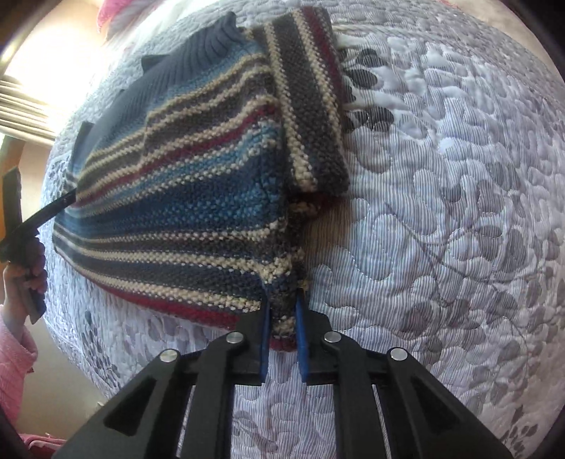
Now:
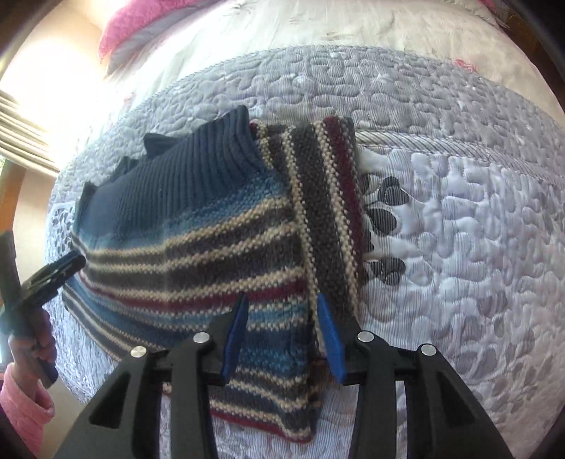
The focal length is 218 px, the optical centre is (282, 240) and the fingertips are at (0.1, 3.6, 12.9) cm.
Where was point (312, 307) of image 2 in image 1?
[288, 135]
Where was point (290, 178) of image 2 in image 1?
[270, 47]
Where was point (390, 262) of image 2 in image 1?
[375, 111]
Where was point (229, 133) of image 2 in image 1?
[217, 28]
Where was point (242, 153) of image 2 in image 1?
[226, 36]
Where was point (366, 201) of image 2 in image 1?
[344, 66]
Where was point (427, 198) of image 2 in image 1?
[407, 67]
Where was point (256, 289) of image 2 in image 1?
[229, 131]
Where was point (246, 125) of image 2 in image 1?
[232, 22]
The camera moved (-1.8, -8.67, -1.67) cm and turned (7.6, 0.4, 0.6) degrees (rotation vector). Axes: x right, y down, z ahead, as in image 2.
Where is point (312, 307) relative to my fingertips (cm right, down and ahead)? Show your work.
Match in image 1: (288, 135)
Lens distortion: too large to triangulate
Depth by eye ≈ 13.4 cm
Right of the camera ≈ 1.9 cm
Down from the camera ≈ 4.3 cm
From the fingertips = (right, down, depth) - fingertips = (1.9, 4.3, 13.4) - (0.1, 3.6, 12.9) = (1.8, 0.7, 0.5) cm
If I closed now, would that point be between the fingertips? yes
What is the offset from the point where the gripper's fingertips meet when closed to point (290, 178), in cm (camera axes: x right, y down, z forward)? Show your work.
Match in image 1: (270, 47)
Lens distortion: too large to triangulate
Depth by eye ≈ 14.9 cm
Right of the camera ≈ 0.6 cm
Down from the camera ≈ -4.4 cm
From the fingertips = (right, down, depth) - fingertips = (0.6, -4.4, 14.9) - (0.1, 3.6, 12.9) = (0.5, -8.0, 2.0) cm
If I closed now, would that point be between the fingertips? no
